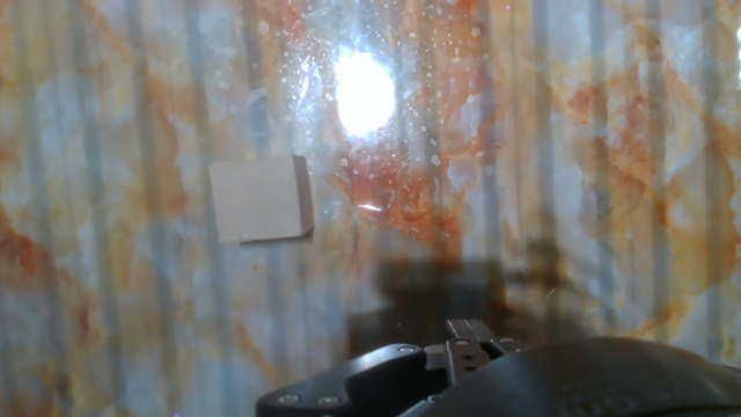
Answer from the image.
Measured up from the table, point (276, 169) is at 6.2 centimetres.
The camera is 42.4 centimetres above the table.
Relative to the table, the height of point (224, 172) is 6.1 centimetres.
